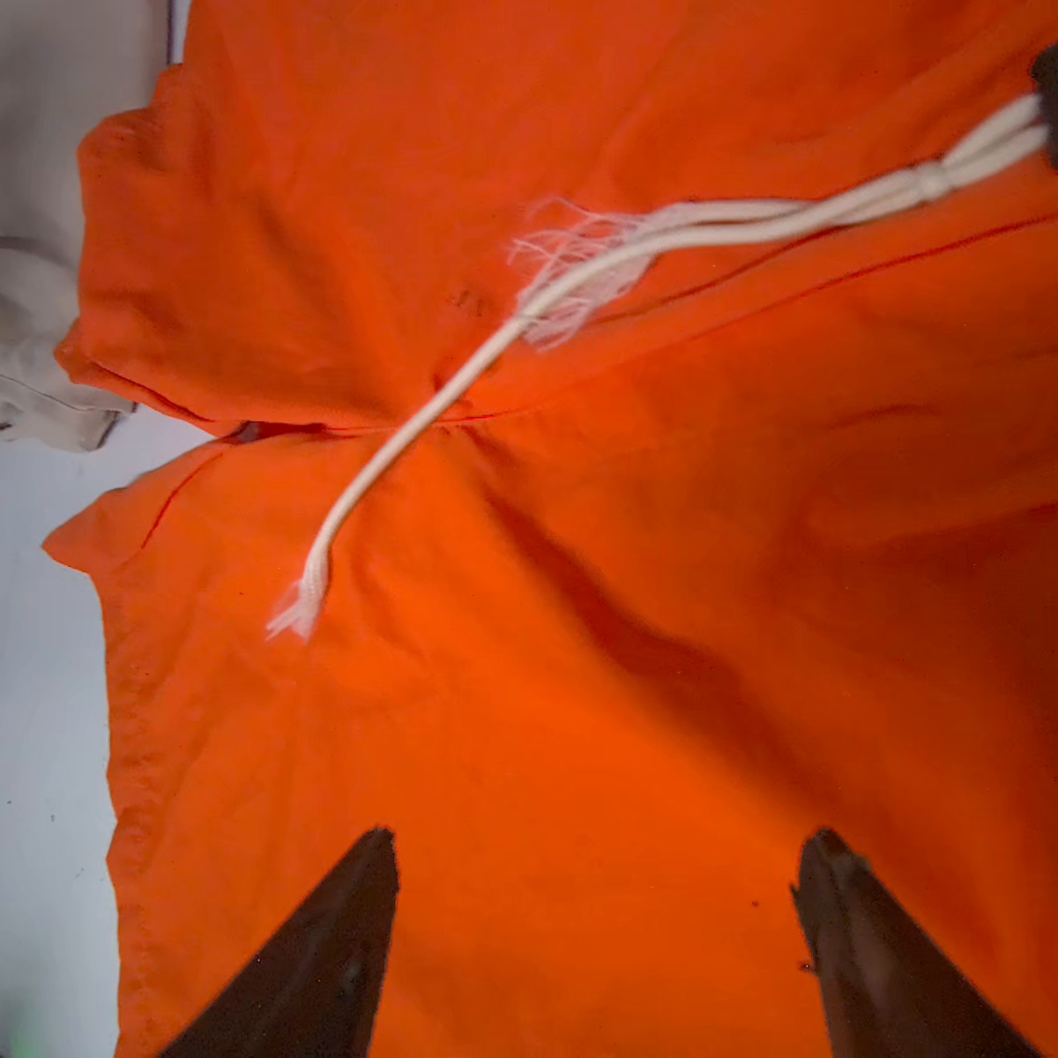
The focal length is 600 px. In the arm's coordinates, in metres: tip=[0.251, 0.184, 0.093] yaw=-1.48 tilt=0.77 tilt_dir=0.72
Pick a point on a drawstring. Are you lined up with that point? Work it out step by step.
Drawstring: at (599, 255)
Spot straight below the gripper: (725, 758)
Gap right in the image ≈ -0.029 m
Gap up in the image ≈ 0.131 m
Image right, in the arm's axes = (cos(yaw), sin(yaw)) = (cos(-1.48), sin(-1.48)) = (0.091, -0.996)
Image up, in the arm's axes = (-sin(yaw), cos(yaw)) = (0.996, 0.091)
Move = gap right * image right + gap up * image up = -0.029 * (0.091, -0.996) + 0.131 * (0.996, 0.091) = (0.128, 0.041) m
New position = tip + move = (0.251, 0.184) + (0.128, 0.041) = (0.379, 0.225) m
Length of the move = sqrt(0.128^2 + 0.041^2) = 0.134 m
Lined up (within 0.02 m)? 0.134 >= 0.02, so no
